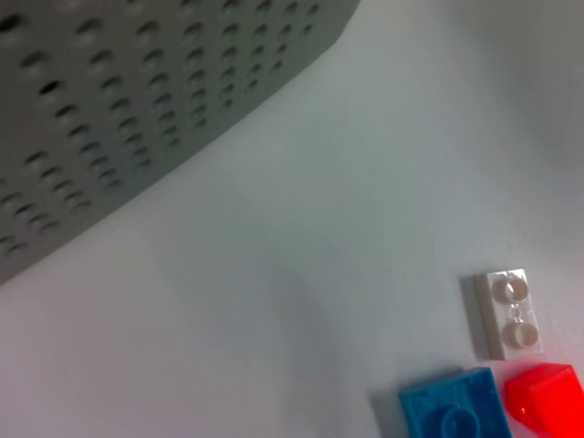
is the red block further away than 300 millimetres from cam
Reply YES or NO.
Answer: NO.
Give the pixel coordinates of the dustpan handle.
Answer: Not visible.
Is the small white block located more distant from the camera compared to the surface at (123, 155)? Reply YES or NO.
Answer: YES.
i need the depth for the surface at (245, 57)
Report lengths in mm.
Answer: 147 millimetres.
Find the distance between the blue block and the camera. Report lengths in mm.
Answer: 186 millimetres.
